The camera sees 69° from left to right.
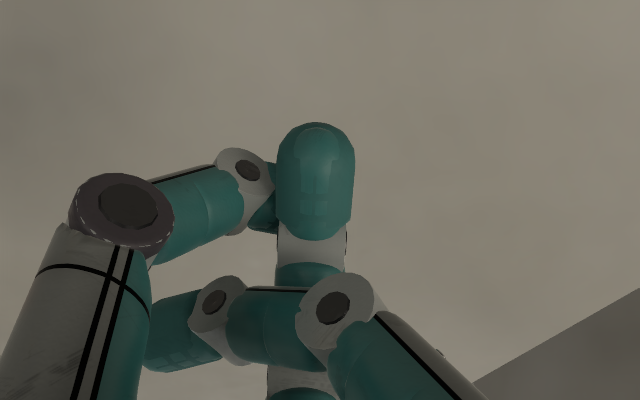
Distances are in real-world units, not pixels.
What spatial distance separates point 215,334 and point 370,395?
1.45 inches

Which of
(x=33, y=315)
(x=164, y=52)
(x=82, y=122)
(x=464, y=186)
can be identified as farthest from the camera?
(x=464, y=186)

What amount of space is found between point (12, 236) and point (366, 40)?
10.68 inches

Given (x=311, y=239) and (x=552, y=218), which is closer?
(x=311, y=239)

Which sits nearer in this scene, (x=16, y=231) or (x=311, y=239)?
(x=311, y=239)

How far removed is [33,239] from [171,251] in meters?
0.30

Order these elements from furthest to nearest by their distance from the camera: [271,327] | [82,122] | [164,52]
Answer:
1. [82,122]
2. [164,52]
3. [271,327]

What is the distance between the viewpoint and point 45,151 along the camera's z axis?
10.62 inches

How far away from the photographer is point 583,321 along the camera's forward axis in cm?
106.4

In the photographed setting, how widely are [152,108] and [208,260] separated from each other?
4.79 inches

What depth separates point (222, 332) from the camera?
0.09 metres

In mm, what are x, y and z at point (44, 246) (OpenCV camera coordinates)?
(-192, 32, 322)

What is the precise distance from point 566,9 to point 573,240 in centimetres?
15.9

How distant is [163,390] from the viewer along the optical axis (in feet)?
1.49

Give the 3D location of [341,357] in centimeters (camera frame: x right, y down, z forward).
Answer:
(0.3, 2.3, 6.9)

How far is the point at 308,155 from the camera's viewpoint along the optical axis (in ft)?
0.28

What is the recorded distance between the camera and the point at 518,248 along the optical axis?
1.025ft

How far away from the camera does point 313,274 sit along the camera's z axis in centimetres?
9.2

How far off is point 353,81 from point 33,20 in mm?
157

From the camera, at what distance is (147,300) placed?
65 mm

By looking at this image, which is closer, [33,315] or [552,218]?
[33,315]

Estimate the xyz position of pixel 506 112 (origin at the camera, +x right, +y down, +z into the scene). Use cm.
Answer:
(9.9, -4.7, 24.6)

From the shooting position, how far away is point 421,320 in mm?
368
